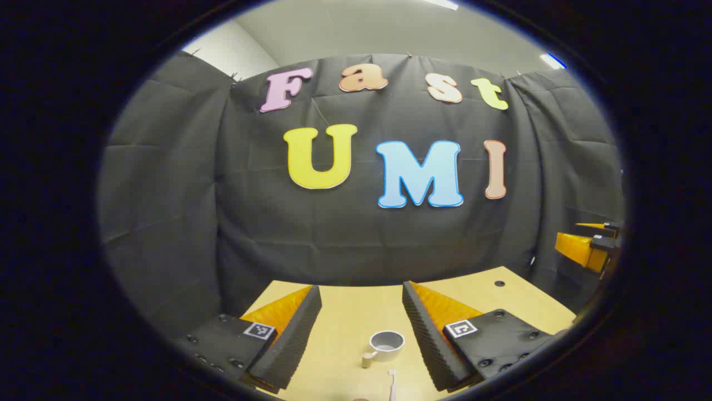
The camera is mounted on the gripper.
camera to the pale yellow wooden desktop located at (356, 311) distance pls
(Unit: metres) Answer in JSON. -> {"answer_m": 0.570}
camera to the spot at (365, 254) distance pls
(Unit: metres) Answer in JSON. -> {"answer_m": 0.836}
camera to the spot at (258, 230) distance pls
(Unit: metres) Answer in JSON. -> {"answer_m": 0.867}
camera to the spot at (265, 127) distance pls
(Unit: metres) Answer in JSON. -> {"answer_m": 0.879}
camera to the spot at (242, 120) distance pls
(Unit: metres) Answer in JSON. -> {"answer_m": 0.891}
camera to the spot at (397, 131) distance pls
(Unit: metres) Answer in JSON. -> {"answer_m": 0.831}
